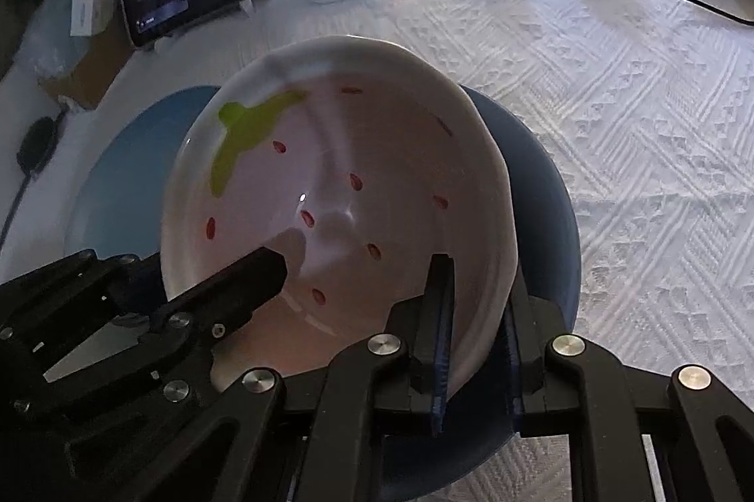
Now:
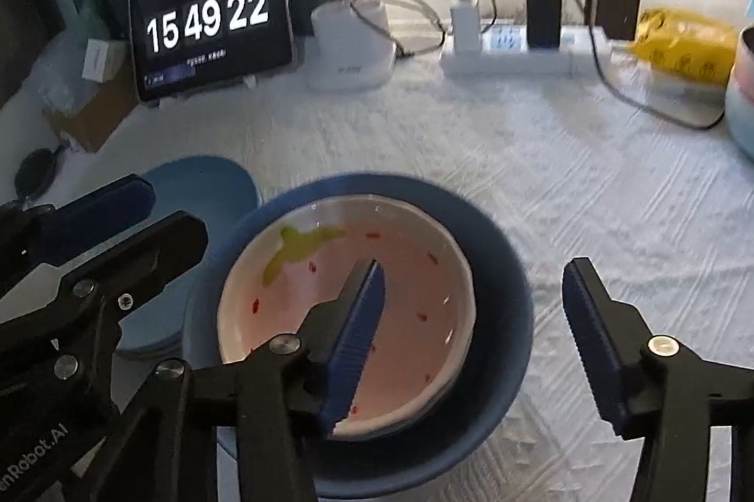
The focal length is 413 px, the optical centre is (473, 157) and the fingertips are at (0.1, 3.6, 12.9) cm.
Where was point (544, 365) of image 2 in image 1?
[590, 305]
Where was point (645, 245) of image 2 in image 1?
[703, 153]
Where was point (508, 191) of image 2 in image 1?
[538, 91]
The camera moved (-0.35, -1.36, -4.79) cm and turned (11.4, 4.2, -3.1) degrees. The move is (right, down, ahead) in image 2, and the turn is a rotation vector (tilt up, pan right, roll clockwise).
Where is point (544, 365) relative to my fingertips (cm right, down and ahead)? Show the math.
Match in image 1: (590, 305)
Lens distortion: too large to triangulate
Depth by eye ~ 21.2 cm
Right of the camera ~ 4.1 cm
Down from the camera ~ 11.9 cm
Offset = (right, down, depth) - fingertips = (4.1, 11.9, 21.2) - (0.1, 3.6, 12.9) = (4.0, 8.3, 8.3) cm
Between the fingers? no
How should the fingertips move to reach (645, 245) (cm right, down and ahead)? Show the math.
Match in image 1: (703, 153)
Lens distortion: too large to triangulate
Depth by eye ~ 26.6 cm
Right of the camera ~ 12.0 cm
Down from the camera ~ 6.1 cm
Offset = (right, down, depth) - fingertips = (12.0, 6.1, 26.6) - (0.1, 3.6, 12.9) = (11.9, 2.5, 13.7) cm
Between the fingers? no
